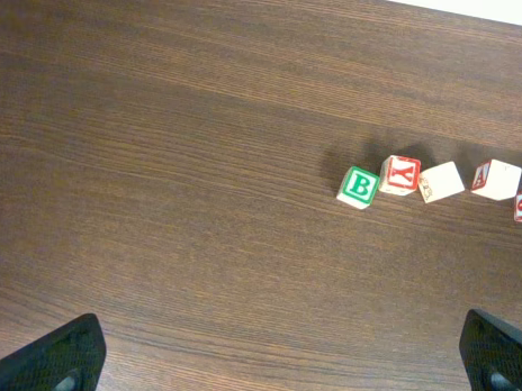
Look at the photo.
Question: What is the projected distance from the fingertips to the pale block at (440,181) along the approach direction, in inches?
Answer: 10.0

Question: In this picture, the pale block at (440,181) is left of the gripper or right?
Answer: right

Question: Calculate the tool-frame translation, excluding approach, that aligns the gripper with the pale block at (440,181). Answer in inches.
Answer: 5.9 to the right, 2.5 down

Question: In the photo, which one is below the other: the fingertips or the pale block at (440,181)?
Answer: the fingertips

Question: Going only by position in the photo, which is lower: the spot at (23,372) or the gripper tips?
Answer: the spot at (23,372)

